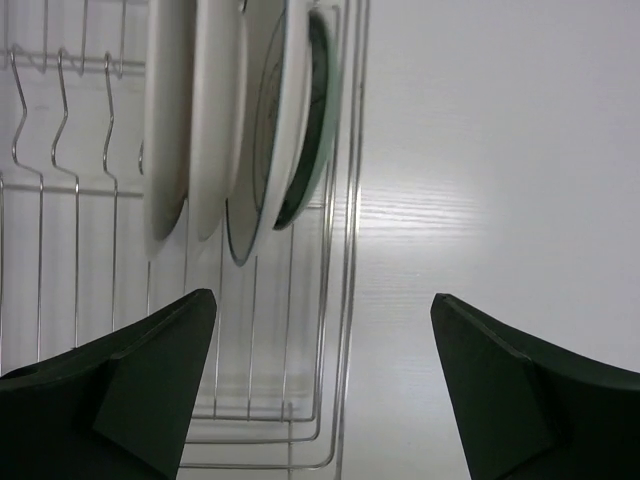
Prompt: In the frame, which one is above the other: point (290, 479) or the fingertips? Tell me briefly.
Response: In the frame, the fingertips are above point (290, 479).

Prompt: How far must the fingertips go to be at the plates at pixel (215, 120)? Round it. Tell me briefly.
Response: Distance is 10 centimetres.

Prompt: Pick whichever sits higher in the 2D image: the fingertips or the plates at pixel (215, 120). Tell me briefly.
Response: In the 2D image, the plates at pixel (215, 120) appears higher than the fingertips.

